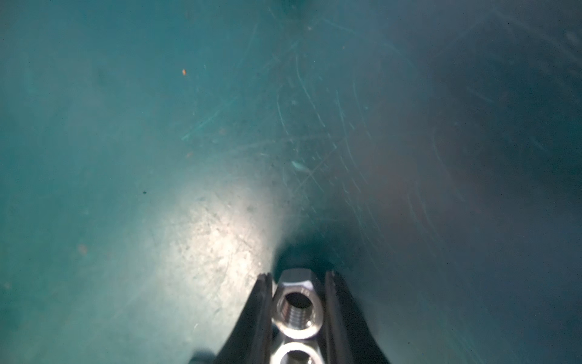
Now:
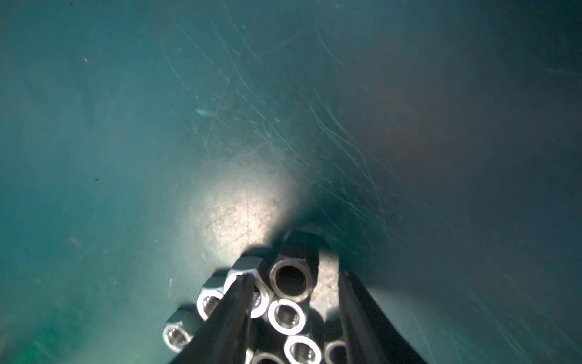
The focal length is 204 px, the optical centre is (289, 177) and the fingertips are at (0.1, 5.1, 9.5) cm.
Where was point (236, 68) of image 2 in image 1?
[347, 139]
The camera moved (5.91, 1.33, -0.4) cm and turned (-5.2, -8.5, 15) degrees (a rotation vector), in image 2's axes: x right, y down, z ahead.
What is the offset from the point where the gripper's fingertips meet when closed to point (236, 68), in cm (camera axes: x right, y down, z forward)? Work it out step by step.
Same point in image 1: (347, 139)
Lens distortion: small
Corrected for the turn = (347, 139) rotated by (5.2, 8.5, -15) degrees = (367, 98)
Parallax in x = 367 − 236 = 131 px
Pixels from centre = 367 − 289 = 78 px
Depth = (focal length × move right − pixels from centre × move ahead) ÷ parallax = (204 × 5.91 − 78 × (-0.4)) ÷ 131 = (1205.64 − (-31.2)) ÷ 131 = 1236.84 ÷ 131 = 9.4 cm
Right of the camera ≈ -2.4 cm
Down from the camera ≈ -4.7 cm
From the fingertips = (right, down, depth) − fingertips = (-2.4, -4.7, 9.4) − (0.1, 5.1, 9.5) = (-2.5, -9.8, -0.1) cm
Between the fingers? no
